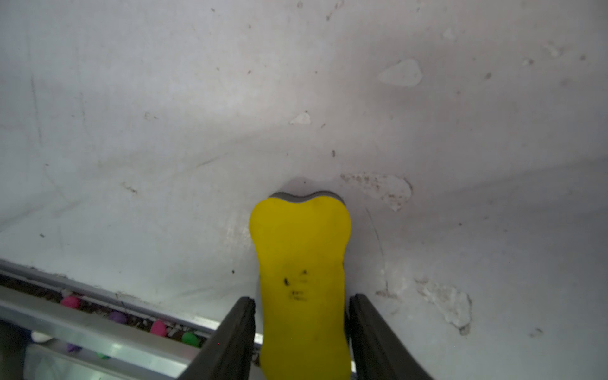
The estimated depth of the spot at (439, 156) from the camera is 0.09 meters.
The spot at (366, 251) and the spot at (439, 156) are 0.05 meters apart.
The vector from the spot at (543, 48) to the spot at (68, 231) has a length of 0.24 meters.
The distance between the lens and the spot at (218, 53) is 0.10 meters.
